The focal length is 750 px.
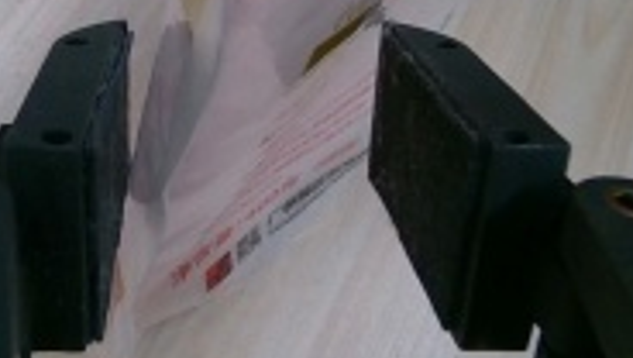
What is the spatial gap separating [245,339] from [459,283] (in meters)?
0.109

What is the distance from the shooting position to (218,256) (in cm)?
19.6

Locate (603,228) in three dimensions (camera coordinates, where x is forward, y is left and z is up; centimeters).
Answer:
(7.7, -2.7, -0.4)

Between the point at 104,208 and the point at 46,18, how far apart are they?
14.5 centimetres

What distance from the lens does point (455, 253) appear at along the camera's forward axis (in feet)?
0.294

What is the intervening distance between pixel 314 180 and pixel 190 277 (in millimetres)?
46

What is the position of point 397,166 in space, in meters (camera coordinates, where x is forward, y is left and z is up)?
(0.111, -0.011, 0.002)

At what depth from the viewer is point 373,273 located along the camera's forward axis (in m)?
0.208

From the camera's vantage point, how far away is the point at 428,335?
205mm

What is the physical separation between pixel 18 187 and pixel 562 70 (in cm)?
21.9

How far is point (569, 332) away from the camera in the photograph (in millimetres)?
83

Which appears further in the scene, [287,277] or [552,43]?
[552,43]

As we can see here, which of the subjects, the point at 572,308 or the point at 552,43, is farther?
the point at 552,43

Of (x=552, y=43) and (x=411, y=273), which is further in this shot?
(x=552, y=43)

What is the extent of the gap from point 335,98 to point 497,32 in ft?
0.229

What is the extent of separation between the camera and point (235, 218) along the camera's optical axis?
20.0 centimetres

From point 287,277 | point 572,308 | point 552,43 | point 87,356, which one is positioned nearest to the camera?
point 572,308

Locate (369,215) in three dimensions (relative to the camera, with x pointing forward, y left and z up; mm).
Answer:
(215, -14, -10)

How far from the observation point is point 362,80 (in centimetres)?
23.1

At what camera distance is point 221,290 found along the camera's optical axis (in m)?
0.193

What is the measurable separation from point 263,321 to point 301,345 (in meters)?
0.011

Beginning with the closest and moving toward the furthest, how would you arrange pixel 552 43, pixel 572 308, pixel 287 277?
pixel 572 308, pixel 287 277, pixel 552 43

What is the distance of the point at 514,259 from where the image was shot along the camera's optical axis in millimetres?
89
